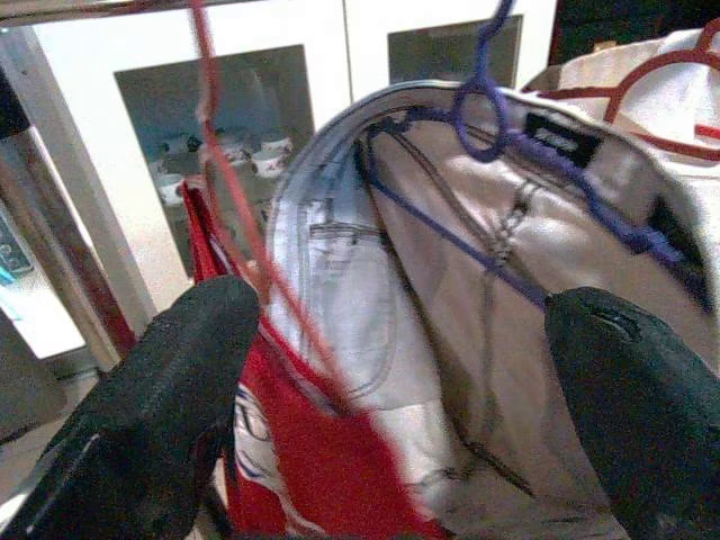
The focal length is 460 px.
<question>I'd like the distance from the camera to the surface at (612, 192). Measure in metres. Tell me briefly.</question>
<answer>In camera coordinates, the surface at (612, 192) has a depth of 0.199 metres.</answer>
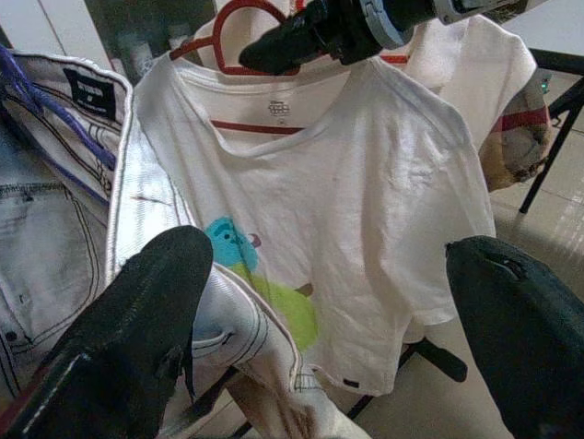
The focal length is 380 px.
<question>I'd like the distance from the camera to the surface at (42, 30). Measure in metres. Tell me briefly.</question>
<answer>In camera coordinates, the surface at (42, 30) has a depth of 0.596 metres.</answer>
